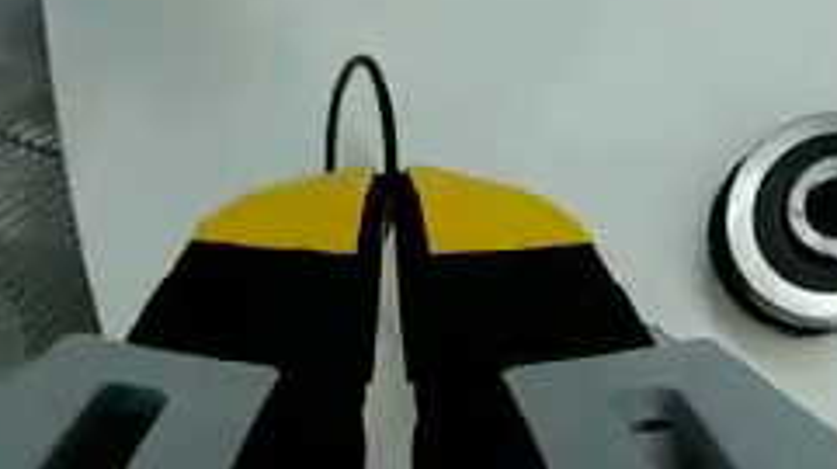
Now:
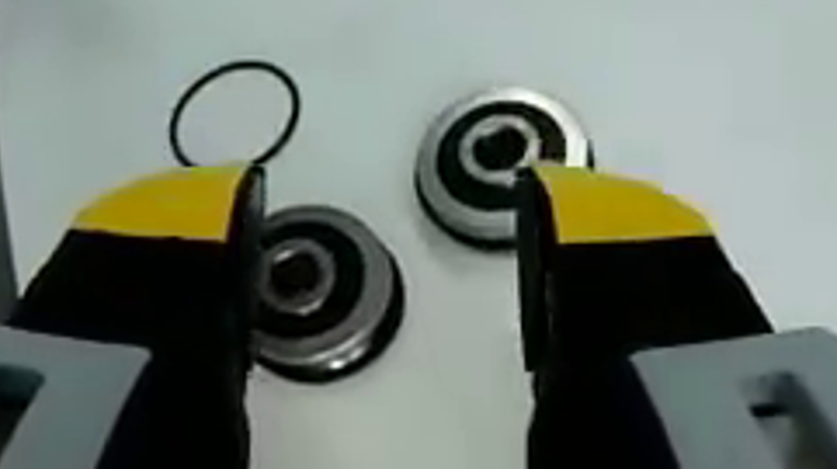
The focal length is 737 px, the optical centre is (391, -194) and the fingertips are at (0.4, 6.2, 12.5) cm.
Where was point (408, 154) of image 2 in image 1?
[699, 207]
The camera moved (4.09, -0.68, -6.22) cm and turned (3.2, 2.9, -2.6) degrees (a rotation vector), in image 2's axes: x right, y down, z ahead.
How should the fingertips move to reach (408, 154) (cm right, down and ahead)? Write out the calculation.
Match in image 1: (699, 207)
Lens distortion: too large to triangulate
Depth ≈ 18.5 cm
Right of the camera ≈ 0.5 cm
Down from the camera ≈ 9.5 cm
From the fingertips = (right, down, depth) − fingertips = (0.5, 9.5, 18.5) − (0.4, 6.2, 12.5) = (0.1, 3.3, 6.0) cm
Between the fingers? no
